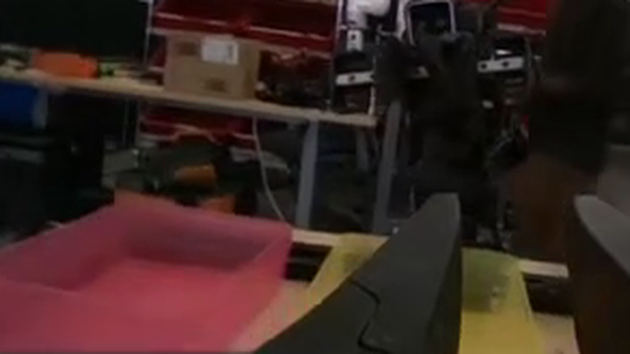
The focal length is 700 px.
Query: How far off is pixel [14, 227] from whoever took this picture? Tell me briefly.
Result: Roughly 2.91 meters from the viewpoint.
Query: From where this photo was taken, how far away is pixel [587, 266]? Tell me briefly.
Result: Somewhere near 0.09 meters.
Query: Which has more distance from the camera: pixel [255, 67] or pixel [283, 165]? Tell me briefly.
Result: I'd go with pixel [283, 165].
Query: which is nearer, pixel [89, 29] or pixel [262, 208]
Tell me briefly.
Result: It's pixel [262, 208].
